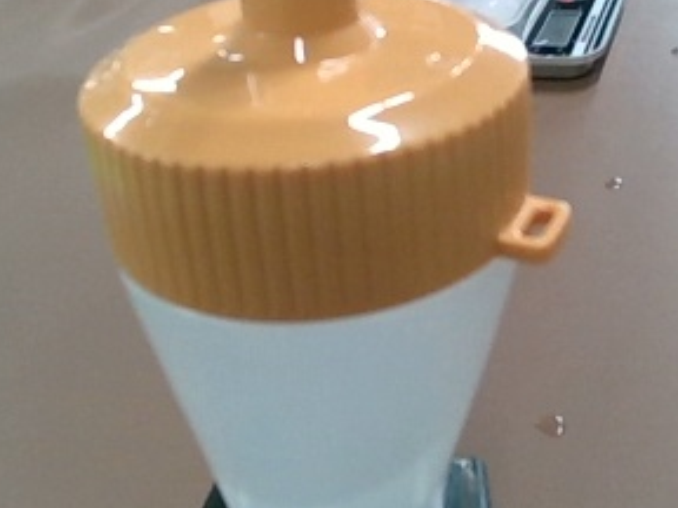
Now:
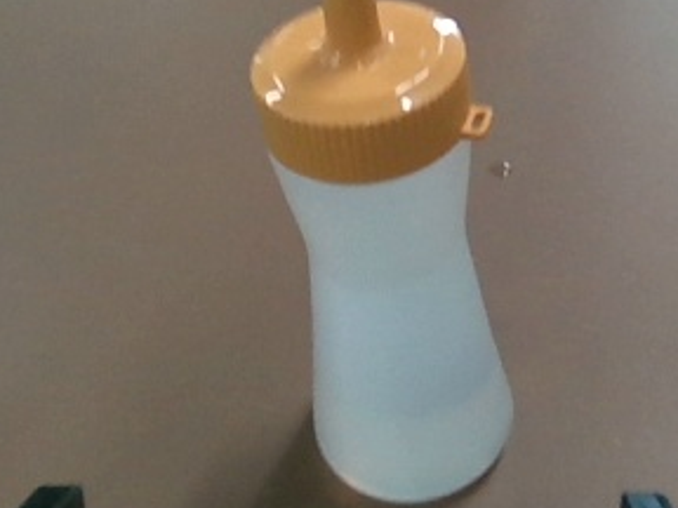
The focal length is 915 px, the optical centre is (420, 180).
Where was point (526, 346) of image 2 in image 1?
out of view
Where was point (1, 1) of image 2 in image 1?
out of view
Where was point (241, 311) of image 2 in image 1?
out of view
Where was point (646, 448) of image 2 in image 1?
out of view
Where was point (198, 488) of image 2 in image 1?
out of view
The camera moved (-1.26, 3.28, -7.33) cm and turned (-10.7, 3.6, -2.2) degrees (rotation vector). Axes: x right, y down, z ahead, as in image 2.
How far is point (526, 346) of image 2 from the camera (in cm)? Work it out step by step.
Same point in image 1: out of view, so can't triangulate
Estimated depth ≈ 34.9 cm
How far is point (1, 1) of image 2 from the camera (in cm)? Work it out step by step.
Same point in image 1: out of view, so can't triangulate
Estimated depth ≈ 57.7 cm
